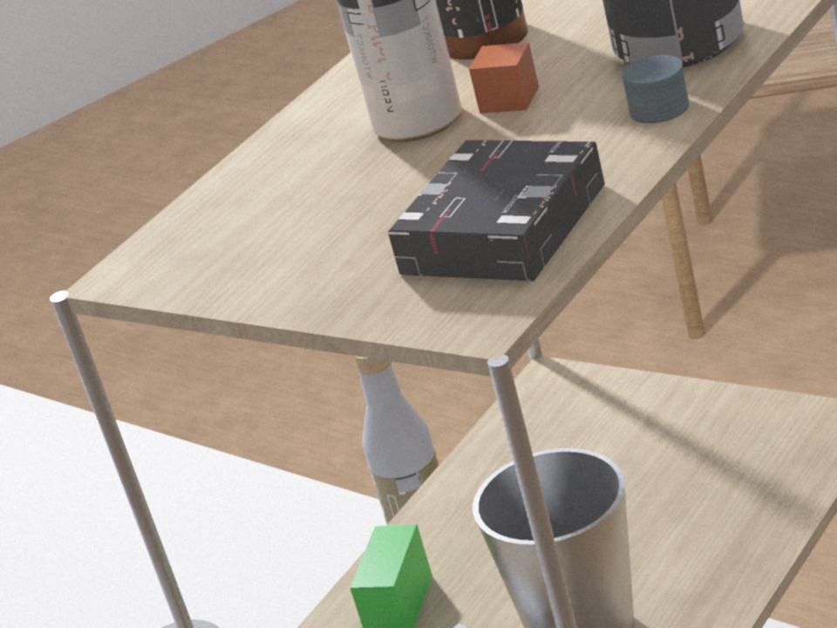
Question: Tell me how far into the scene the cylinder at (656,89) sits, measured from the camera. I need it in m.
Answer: 1.10 metres

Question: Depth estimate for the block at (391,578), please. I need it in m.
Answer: 1.26 metres

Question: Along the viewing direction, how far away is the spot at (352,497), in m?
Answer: 1.97 metres

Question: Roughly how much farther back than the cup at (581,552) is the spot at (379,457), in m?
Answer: 0.62 metres

